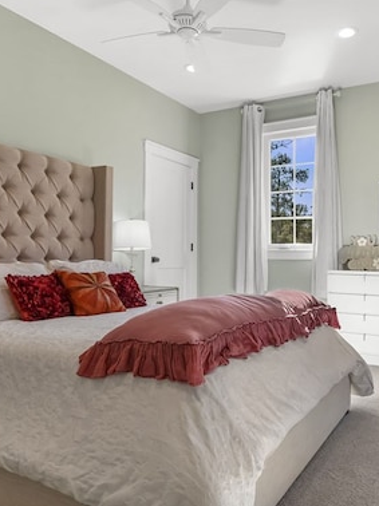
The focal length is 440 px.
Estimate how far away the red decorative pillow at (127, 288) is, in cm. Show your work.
Opposite edges: (118, 272), (137, 307)
Actual size ≈ 28.0 cm
Apparent size = √((137 - 118)² + (307 - 272)²) = 40 px
Distance from the camera = focal length · actual size / apparent size = 440 · 28.0 / 40 = 308.0 cm
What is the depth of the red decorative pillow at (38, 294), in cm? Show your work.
Opposite edges: (10, 297), (68, 297)
Actual size ≈ 31.9 cm
Apparent size = 68 - 10 = 58 px
Distance from the camera = focal length · actual size / apparent size = 440 · 31.9 / 58 = 242.0 cm
